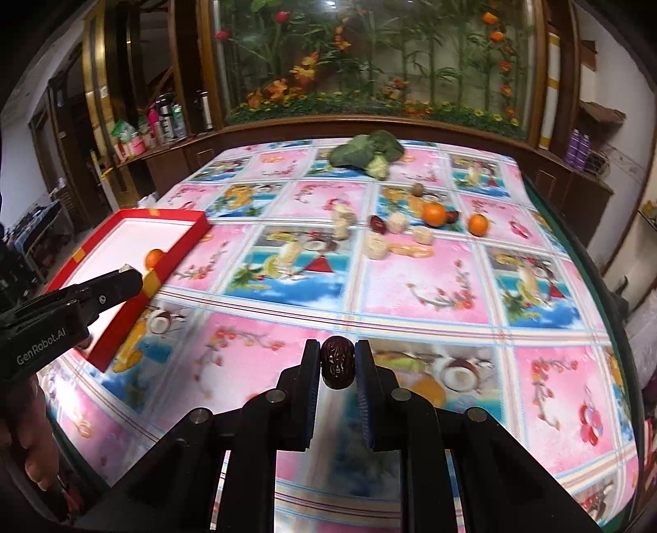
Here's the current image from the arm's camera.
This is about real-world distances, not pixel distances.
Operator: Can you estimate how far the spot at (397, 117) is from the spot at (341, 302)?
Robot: Looks like 1.204 m.
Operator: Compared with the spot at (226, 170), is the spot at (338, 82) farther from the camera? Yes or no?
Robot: yes
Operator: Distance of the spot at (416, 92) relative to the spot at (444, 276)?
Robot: That's roughly 1.235 m.
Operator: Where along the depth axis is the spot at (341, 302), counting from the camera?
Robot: It's roughly 0.234 m from the lens.
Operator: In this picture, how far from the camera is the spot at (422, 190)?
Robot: Somewhere near 0.370 m.
